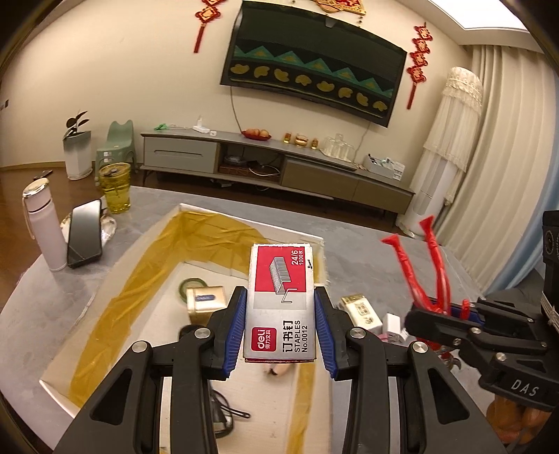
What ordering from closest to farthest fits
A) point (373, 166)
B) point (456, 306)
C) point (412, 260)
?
point (456, 306), point (412, 260), point (373, 166)

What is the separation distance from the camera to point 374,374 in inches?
2.17

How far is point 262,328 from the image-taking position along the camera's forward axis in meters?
0.104

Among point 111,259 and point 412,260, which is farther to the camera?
point 412,260

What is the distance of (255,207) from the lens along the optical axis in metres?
0.596

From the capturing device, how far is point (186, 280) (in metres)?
0.322

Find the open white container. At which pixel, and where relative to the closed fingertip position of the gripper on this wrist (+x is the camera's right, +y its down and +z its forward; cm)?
(195,212), offset (-12.3, -7.0, 16.8)

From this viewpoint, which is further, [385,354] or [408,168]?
[408,168]

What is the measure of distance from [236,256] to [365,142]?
1864 millimetres

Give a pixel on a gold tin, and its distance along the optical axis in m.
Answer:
[204, 302], 0.255 m

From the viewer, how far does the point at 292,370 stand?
0.811 ft

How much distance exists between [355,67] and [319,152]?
82.7 centimetres

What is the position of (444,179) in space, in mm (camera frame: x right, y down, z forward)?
(1477, -508, 1449)

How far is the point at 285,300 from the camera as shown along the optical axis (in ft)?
0.369

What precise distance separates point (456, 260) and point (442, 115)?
1.503 meters

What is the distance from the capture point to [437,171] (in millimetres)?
1451

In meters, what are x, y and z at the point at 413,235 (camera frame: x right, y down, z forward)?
(1.314, -0.006, 1.798)

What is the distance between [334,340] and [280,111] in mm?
1831

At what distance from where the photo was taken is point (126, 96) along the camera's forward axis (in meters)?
1.283
